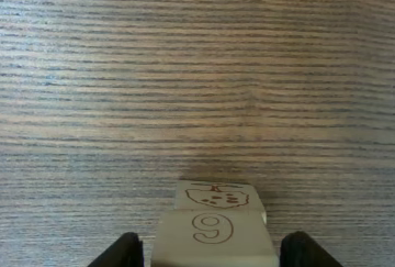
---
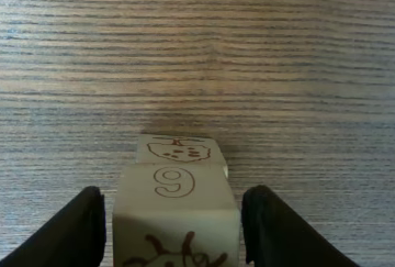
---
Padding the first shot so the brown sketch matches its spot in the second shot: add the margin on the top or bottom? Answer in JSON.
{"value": "bottom"}
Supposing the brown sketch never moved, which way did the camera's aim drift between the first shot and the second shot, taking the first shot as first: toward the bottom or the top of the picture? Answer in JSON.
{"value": "the bottom"}
